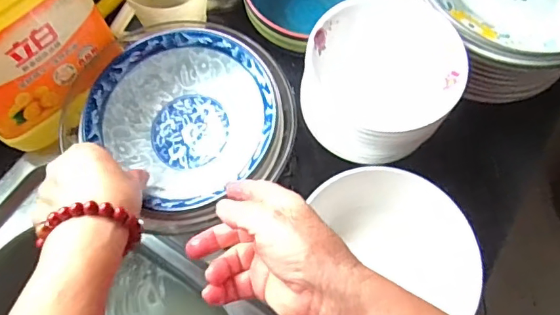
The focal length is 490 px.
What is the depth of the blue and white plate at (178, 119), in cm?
47.6
